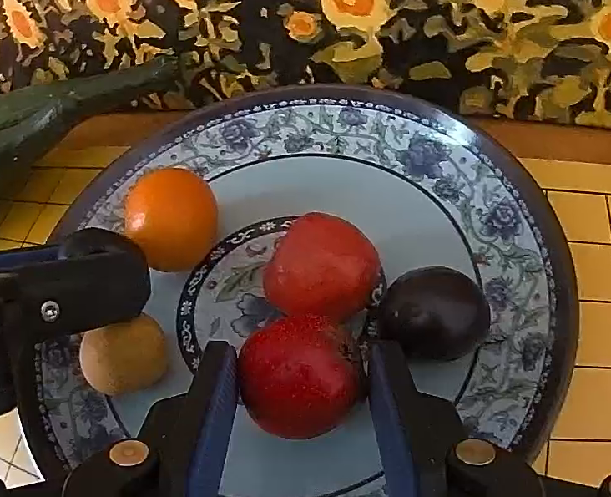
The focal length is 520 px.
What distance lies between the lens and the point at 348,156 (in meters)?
0.187

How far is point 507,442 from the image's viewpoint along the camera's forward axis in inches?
4.40

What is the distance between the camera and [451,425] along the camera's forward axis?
3.52 inches

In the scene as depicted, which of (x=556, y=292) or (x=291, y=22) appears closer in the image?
(x=556, y=292)

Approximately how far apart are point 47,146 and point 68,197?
0.117 feet

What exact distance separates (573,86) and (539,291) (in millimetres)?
96

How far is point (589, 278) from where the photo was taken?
148 millimetres

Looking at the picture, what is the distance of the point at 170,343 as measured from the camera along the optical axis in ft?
0.520

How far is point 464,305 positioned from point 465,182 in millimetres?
57

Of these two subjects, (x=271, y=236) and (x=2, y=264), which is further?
(x=271, y=236)

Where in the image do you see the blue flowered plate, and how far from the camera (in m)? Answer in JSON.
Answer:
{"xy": [506, 215], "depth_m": 0.152}

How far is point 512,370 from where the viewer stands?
12.6 cm

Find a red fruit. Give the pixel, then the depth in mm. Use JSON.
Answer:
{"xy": [301, 375], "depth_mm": 112}

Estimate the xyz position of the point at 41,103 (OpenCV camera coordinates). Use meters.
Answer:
(-0.112, -0.060, 0.190)

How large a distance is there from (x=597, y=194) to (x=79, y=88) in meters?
0.211

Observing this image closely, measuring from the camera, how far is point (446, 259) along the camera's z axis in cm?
15.6

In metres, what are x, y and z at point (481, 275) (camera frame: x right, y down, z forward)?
(0.053, 0.008, 0.149)

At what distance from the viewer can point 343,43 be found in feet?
0.629
